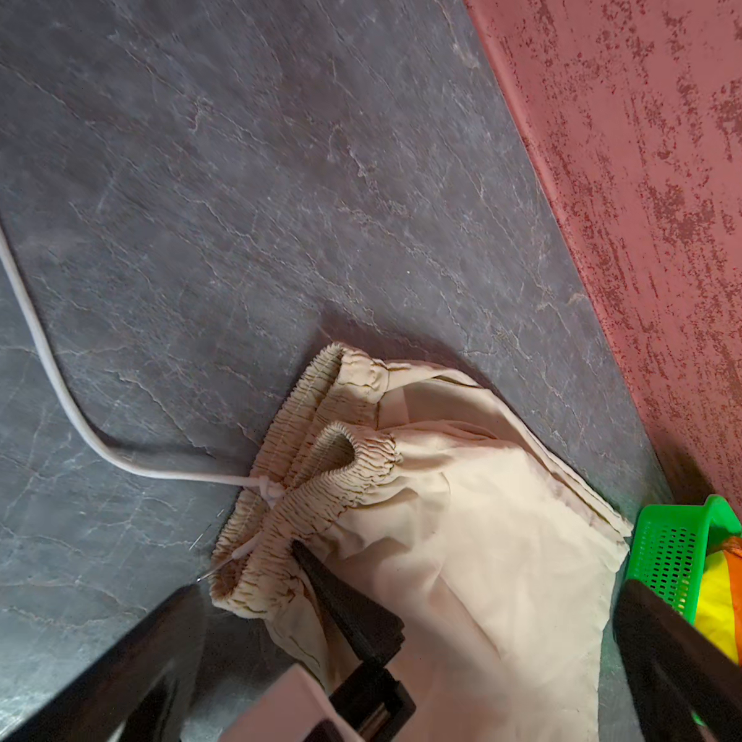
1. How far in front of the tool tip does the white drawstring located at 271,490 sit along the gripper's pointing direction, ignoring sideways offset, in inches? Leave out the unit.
5.3
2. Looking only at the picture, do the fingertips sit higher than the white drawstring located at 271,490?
no
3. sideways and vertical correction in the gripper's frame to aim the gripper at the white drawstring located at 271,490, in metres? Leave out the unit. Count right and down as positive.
-0.081, 0.088
